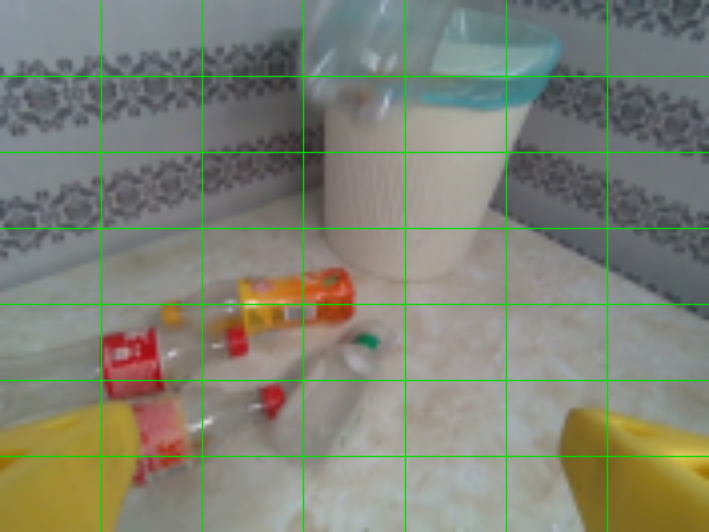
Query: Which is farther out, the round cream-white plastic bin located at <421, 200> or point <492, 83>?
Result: the round cream-white plastic bin located at <421, 200>
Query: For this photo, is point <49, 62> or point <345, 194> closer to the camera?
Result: point <49, 62>
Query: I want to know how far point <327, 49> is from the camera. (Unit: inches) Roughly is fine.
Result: 19 inches
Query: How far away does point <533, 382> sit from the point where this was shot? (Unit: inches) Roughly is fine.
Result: 19 inches
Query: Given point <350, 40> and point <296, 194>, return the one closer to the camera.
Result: point <350, 40>
